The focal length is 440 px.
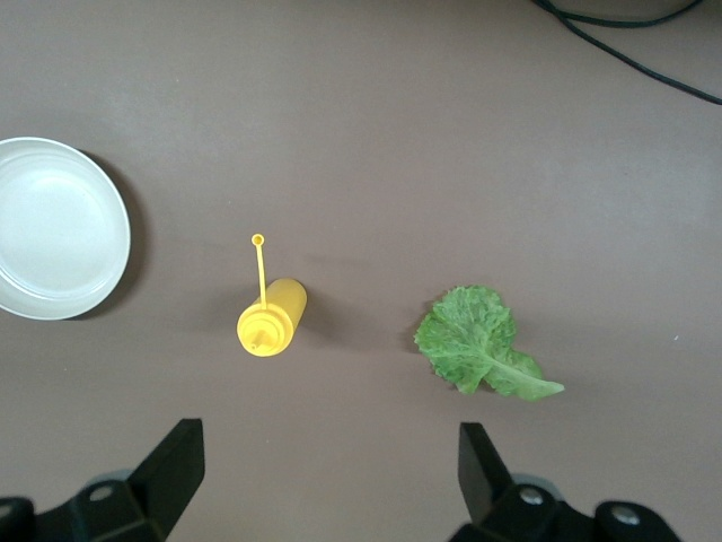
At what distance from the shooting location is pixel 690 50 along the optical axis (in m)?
0.466

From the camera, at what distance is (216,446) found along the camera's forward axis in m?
0.538

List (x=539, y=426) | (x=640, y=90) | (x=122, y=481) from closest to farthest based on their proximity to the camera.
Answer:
(x=122, y=481), (x=640, y=90), (x=539, y=426)

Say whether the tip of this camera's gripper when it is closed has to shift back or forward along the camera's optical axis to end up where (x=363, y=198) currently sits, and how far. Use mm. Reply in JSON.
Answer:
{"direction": "forward", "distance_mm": 327}

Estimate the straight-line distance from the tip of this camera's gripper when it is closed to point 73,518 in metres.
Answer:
0.086

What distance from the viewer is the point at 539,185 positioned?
48.8 centimetres

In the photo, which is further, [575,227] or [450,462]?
[450,462]

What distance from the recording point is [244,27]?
0.464 meters

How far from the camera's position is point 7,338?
518 millimetres

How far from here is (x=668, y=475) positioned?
0.541 metres

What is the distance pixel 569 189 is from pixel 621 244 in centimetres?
8.9

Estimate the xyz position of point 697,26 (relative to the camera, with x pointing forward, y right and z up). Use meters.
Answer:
(0.463, 0.356, 0.263)

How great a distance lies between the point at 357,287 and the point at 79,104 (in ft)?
1.207

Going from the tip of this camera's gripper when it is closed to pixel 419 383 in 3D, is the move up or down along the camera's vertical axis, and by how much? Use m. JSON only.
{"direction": "down", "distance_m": 0.073}

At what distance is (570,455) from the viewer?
1.763 feet

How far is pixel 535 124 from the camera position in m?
0.478

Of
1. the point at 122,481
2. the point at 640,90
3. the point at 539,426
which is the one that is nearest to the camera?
the point at 122,481

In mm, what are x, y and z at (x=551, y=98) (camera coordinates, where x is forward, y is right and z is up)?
(474, 205, 190)

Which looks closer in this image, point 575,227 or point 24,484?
point 575,227

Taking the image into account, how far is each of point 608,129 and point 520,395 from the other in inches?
12.31

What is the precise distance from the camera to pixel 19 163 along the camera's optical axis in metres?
0.477

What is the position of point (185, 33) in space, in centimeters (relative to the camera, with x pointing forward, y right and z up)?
(46.5, -19.2, 25.8)

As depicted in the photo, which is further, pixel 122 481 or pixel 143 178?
pixel 143 178

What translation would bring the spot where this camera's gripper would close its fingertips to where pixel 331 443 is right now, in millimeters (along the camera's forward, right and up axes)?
(373, -30, -150)

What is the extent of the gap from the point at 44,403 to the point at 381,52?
575 mm

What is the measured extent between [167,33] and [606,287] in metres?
0.566

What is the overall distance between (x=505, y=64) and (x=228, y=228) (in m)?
0.355
